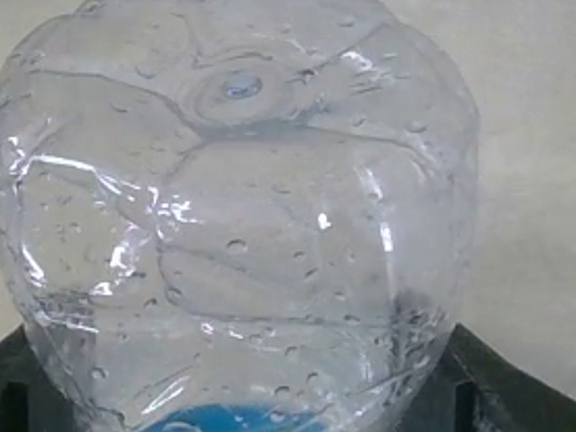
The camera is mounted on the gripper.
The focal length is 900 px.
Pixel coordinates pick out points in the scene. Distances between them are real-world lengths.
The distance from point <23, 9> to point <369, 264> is 21.6 centimetres.
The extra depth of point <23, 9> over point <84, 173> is 18.2 centimetres.
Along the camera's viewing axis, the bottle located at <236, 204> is 11.0 centimetres out.
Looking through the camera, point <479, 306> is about 24.2 centimetres away.
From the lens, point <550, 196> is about 22.7 centimetres away.
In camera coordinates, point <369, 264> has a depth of 11.5 centimetres.
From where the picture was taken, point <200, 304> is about 11.3 centimetres away.
